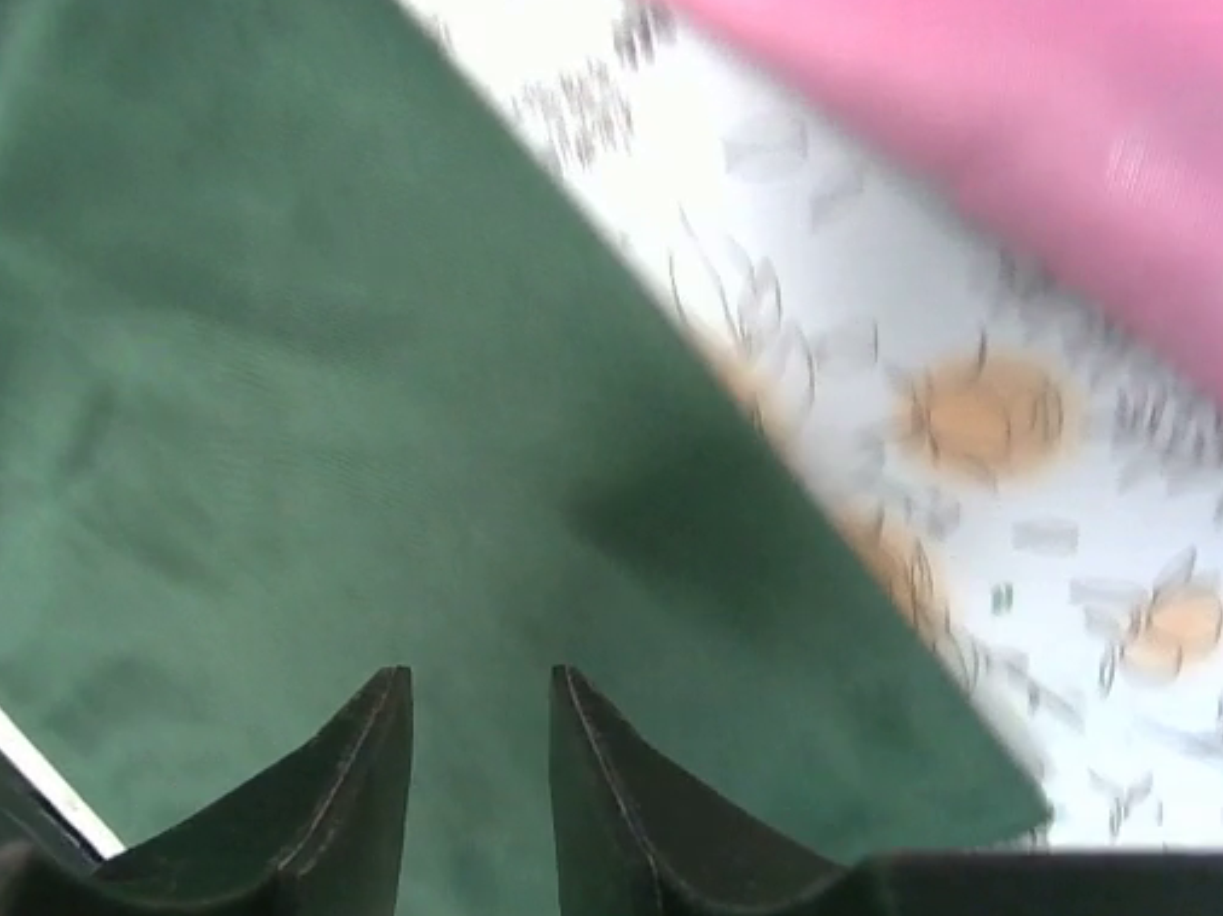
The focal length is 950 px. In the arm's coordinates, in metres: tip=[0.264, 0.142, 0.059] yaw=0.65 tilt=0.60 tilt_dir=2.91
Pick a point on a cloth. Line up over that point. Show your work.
Cloth: pixel (196, 387)
Going straight down, the gripper lands at: (583, 566)
Error right in the image ≈ -0.095 m
Error up in the image ≈ 0.027 m
Image right, in the arm's axes = (cos(yaw), sin(yaw)) = (cos(0.65), sin(0.65)) = (0.796, 0.605)
Image up, in the arm's axes = (-sin(yaw), cos(yaw)) = (-0.605, 0.796)
Move = error right · image right + error up · image up = -0.095 · (0.796, 0.605) + 0.027 · (-0.605, 0.796) = (-0.092, -0.036) m
Target = tip + move = (0.264, 0.142) + (-0.092, -0.036) = (0.172, 0.106) m
Distance to move = √((-0.092)² + (-0.036)²) = 0.099 m
Lined up before the move (within 0.02 m)? 0.099 ≥ 0.02, so no
